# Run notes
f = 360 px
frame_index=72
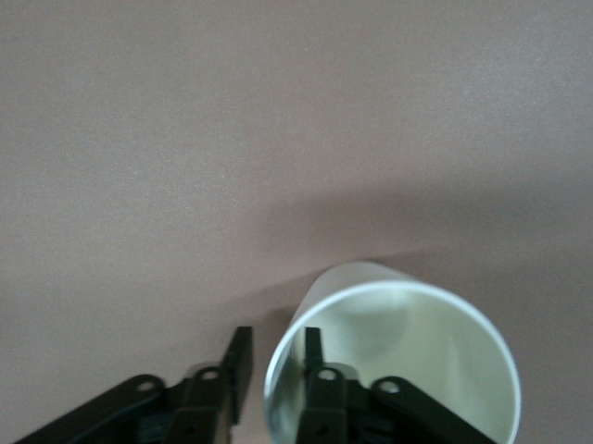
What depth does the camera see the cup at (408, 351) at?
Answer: 175 millimetres
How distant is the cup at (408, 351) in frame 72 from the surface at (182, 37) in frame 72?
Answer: 193 millimetres
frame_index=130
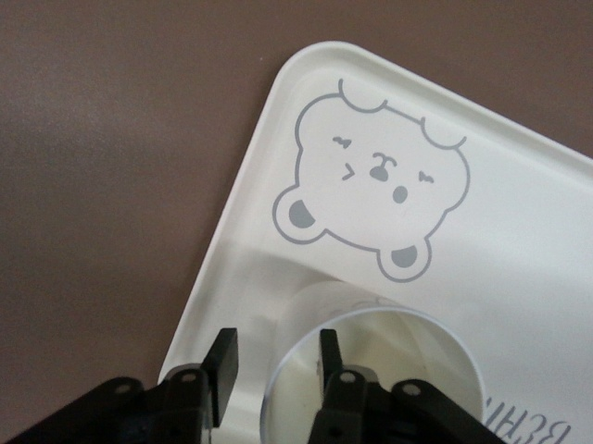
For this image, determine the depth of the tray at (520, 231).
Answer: 209 millimetres
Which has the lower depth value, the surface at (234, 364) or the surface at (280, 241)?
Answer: the surface at (234, 364)
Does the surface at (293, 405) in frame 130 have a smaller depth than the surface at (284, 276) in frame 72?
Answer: yep
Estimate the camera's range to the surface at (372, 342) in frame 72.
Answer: 186 millimetres
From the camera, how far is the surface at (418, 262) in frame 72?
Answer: 187 millimetres
